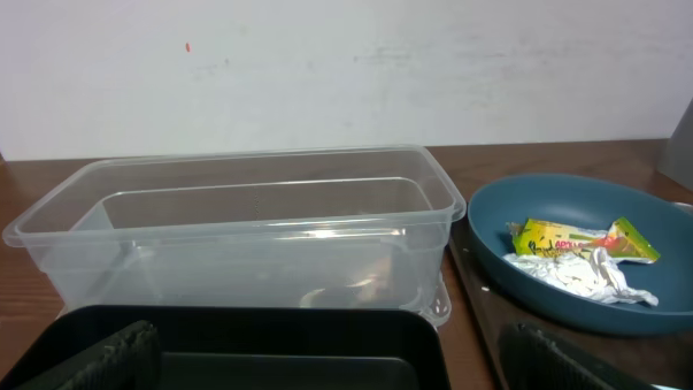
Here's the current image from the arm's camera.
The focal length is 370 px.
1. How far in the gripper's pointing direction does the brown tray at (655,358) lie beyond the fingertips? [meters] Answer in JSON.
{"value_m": 0.124}
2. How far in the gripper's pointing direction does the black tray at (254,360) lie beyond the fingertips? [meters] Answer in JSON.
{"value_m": 0.130}
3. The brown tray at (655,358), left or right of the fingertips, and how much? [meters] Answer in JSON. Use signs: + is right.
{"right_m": 0.239}
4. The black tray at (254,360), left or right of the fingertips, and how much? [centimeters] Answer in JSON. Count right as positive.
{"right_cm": -5.5}
